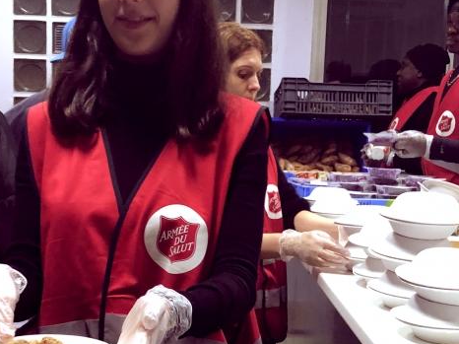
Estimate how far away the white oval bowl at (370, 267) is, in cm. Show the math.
Opposite edges: (352, 267), (385, 269)
Real size: about 8.1 cm
Apparent size = sqrt((385 - 352)^2 + (269 - 267)^2) = 33 px
Focal length: about 710 px
Distance from the camera = focal length * real size / apparent size = 710 * 8.1 / 33 = 174.3 cm
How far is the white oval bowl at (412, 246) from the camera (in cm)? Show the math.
Opposite edges: (368, 248), (448, 241)
Real size: about 17.8 cm
Apparent size = sqrt((448 - 368)^2 + (248 - 241)^2) = 80 px
Distance from the camera = focal length * real size / apparent size = 710 * 17.8 / 80 = 158.0 cm
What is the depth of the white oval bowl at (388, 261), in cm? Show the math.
Opposite edges: (366, 250), (407, 262)
Real size: about 9.3 cm
Apparent size = sqrt((407 - 366)^2 + (262 - 250)^2) = 43 px
Distance from the camera = focal length * real size / apparent size = 710 * 9.3 / 43 = 153.6 cm
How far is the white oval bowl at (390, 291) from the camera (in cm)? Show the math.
Opposite edges: (366, 282), (408, 302)
Real size: about 9.9 cm
Apparent size = sqrt((408 - 366)^2 + (302 - 282)^2) = 47 px
Distance from the camera = focal length * real size / apparent size = 710 * 9.9 / 47 = 149.6 cm
